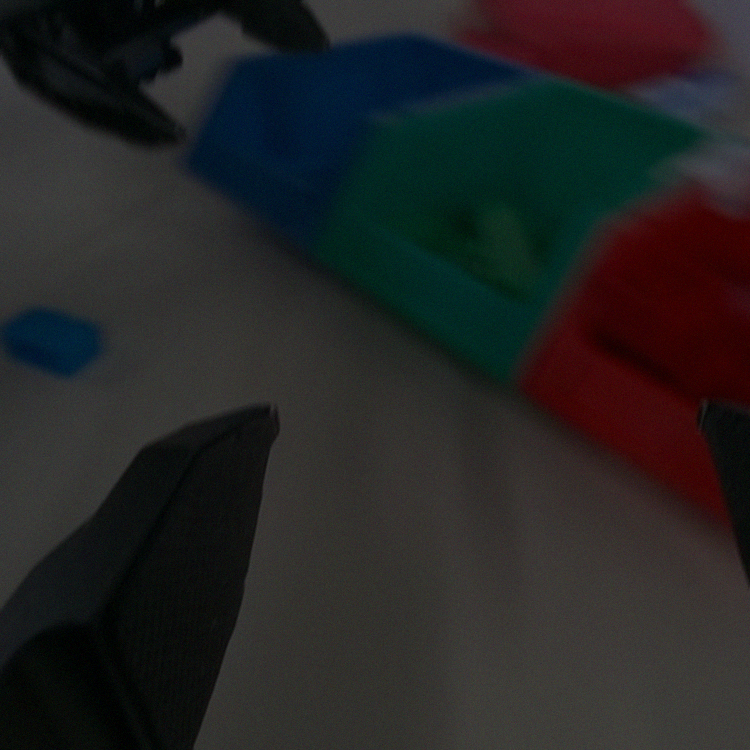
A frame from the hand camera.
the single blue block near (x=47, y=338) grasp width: 0.026 metres
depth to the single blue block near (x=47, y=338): 0.248 metres
